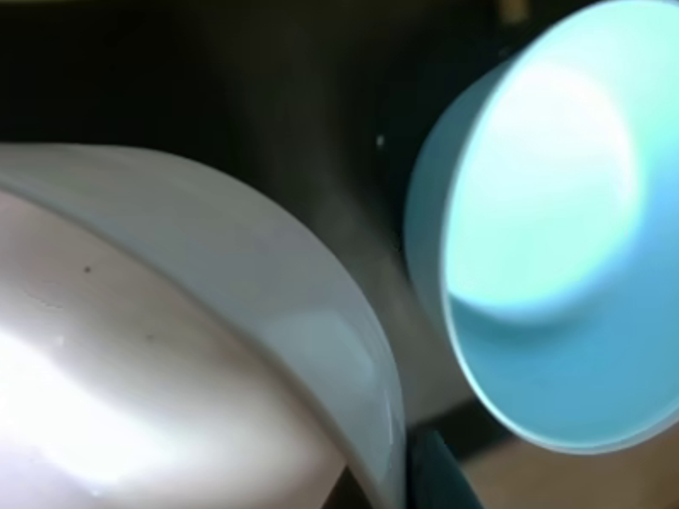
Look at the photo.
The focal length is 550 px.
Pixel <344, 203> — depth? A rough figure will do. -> 6 in
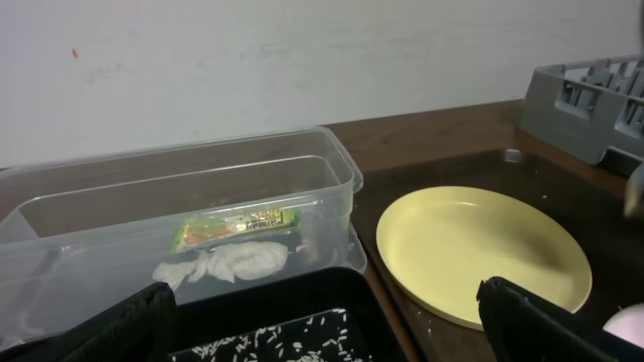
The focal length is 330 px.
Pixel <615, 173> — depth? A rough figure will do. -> 17 in
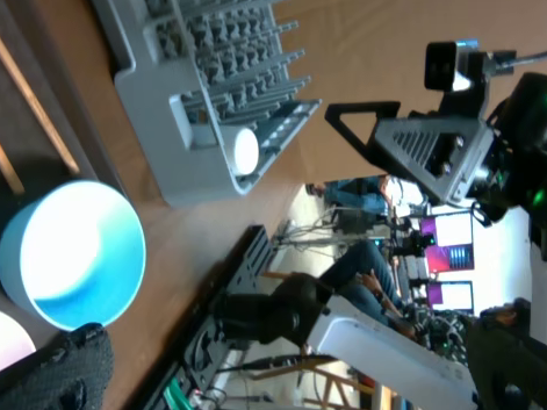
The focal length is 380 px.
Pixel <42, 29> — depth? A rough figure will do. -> 13 in
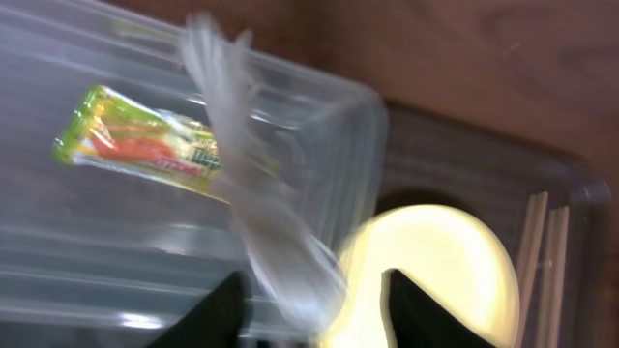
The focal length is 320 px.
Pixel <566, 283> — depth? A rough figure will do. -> 13 in
